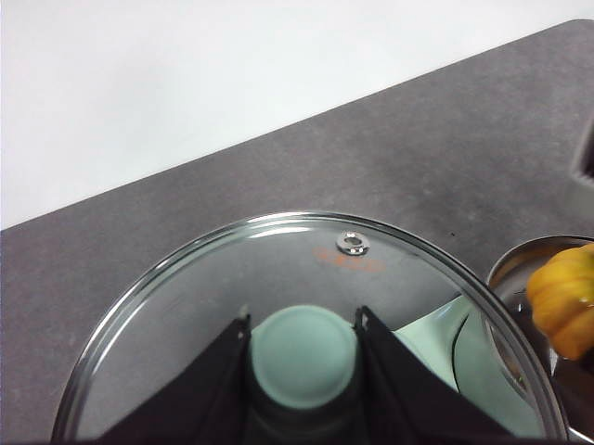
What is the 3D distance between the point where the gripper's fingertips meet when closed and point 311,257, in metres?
0.049

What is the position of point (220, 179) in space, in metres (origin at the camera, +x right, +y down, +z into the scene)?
(-0.116, -0.061, 0.586)

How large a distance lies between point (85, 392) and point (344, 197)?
1.448 feet

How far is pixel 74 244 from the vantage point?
0.522 m

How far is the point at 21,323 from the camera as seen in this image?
1.497ft

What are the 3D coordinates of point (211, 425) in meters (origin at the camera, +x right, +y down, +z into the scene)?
(-0.018, 0.039, 0.081)

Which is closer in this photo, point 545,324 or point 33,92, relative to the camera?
point 545,324

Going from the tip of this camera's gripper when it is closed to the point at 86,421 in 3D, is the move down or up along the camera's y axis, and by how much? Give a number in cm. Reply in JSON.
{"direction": "down", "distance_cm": 3.4}

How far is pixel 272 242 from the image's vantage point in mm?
174

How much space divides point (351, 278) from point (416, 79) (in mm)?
635

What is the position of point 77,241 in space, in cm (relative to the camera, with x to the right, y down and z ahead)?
(-28.0, 2.3, 52.4)

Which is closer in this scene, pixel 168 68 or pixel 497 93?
pixel 168 68

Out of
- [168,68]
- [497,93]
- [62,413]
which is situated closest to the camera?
[62,413]

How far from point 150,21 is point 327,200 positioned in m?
0.289

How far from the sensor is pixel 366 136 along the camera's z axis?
2.057 ft

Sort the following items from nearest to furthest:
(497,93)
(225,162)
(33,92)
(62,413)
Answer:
1. (62,413)
2. (33,92)
3. (225,162)
4. (497,93)

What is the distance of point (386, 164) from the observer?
588mm

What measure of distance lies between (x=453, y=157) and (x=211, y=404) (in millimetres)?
572

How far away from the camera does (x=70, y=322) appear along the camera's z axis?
0.455 m

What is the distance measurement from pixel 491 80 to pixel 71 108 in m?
0.625

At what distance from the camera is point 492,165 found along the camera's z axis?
57.8 cm

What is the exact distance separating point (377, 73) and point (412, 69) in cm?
7.5

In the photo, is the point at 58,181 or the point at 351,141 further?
the point at 351,141

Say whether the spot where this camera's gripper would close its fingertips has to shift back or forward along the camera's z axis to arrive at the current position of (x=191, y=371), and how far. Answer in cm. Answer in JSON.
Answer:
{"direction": "back", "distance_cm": 3.6}

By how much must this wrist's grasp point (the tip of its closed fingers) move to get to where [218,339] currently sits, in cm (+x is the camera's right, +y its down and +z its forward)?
(-2.2, -0.1, -2.2)

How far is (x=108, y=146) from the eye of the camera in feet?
1.755

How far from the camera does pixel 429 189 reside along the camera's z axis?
1.816ft
